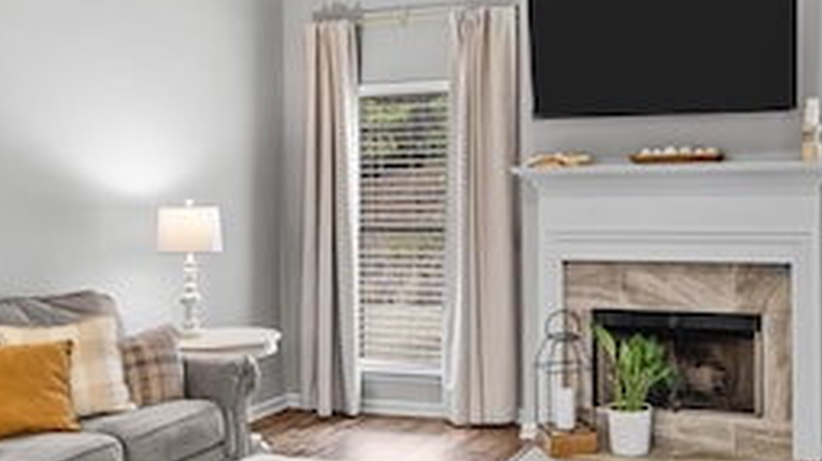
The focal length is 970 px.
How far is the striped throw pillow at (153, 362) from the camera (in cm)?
407.6
